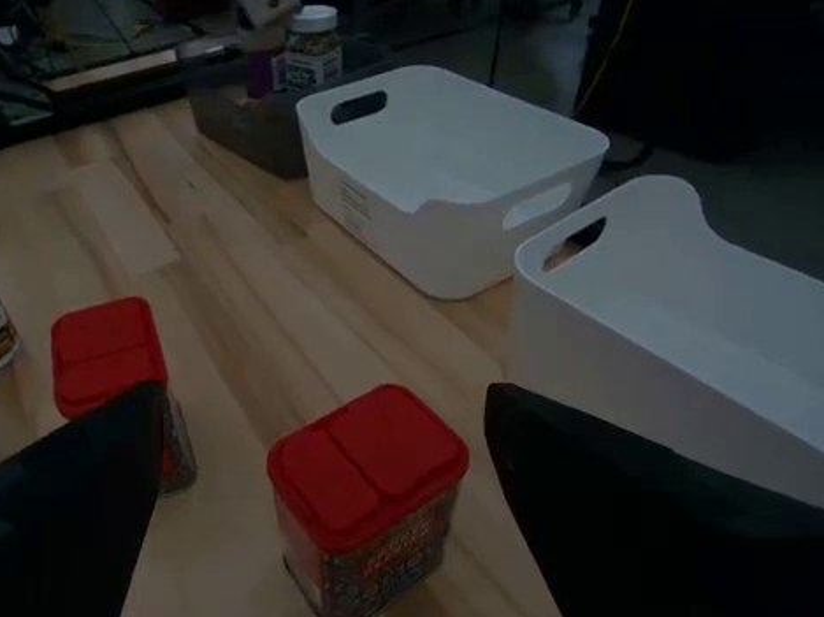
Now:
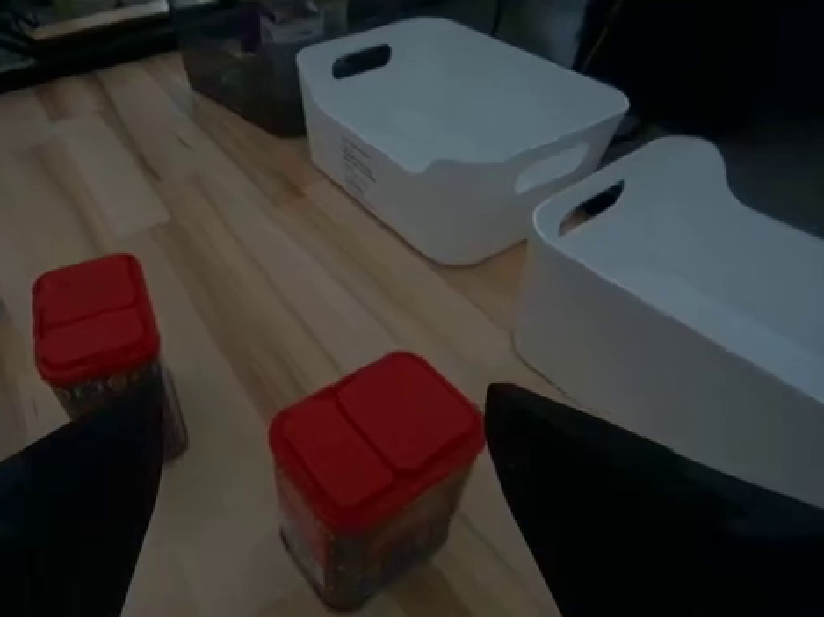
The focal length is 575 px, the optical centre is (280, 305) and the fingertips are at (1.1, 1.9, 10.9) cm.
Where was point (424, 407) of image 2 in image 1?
[410, 436]
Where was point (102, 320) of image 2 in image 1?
[115, 359]
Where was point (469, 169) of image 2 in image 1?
[459, 209]
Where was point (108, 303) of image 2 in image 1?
[120, 343]
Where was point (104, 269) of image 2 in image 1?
[117, 312]
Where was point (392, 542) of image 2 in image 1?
[386, 563]
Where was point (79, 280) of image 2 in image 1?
[94, 322]
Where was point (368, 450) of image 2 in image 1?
[357, 477]
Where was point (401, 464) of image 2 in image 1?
[388, 490]
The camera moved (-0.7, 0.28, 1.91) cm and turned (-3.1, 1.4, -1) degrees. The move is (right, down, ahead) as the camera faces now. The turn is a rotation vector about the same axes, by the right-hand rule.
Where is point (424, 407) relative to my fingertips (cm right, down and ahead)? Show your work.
Same point in image 1: (410, 436)
Lens distortion: small
With the camera's turn undone = (410, 436) rotated by (3.1, -1.4, 1) degrees = (392, 405)
Shift in x = 392 − 424 = -32 px
Pixels from centre = 392 − 280 = 112 px
Depth = (focal length × move right − pixels from centre × move ahead) / shift = (575 × (-0.7) − 112 × 1.91) / (-32) = (-402.5 − 213.92) / (-32) = -616.42 / (-32) = 19.3 cm
Right of the camera = (x − centre x) × depth / focal length = (424 − 280) × 19.3 / 575 = 4.8 cm
Down from the camera = (y − centre y) × depth / focal length = (407 − 305) × 19.3 / 575 = 3.4 cm
Offset = (right, down, depth) − fingertips = (4.8, 3.4, 19.3) − (1.1, 1.9, 10.9) = (3.7, 1.5, 8.4) cm
Between the fingers? no
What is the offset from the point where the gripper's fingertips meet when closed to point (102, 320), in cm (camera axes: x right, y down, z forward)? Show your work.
Same point in image 1: (115, 359)
Lens distortion: small
With the camera's turn undone = (115, 359) rotated by (3.1, -1.4, 1) degrees = (100, 325)
Shift in y = 325 − 320 = 5 px, too small to triangulate
Depth ≈ 22.8 cm
Right of the camera = (x − centre x) × depth / focal length = (102 − 280) × 22.8 / 575 = -7.1 cm
Down from the camera = (y − centre y) × depth / focal length = (320 − 305) × 22.8 / 575 = 0.6 cm
Offset = (right, down, depth) − fingertips = (-7.1, 0.6, 22.8) − (1.1, 1.9, 10.9) = (-8.2, -1.3, 11.9) cm
Between the fingers? no
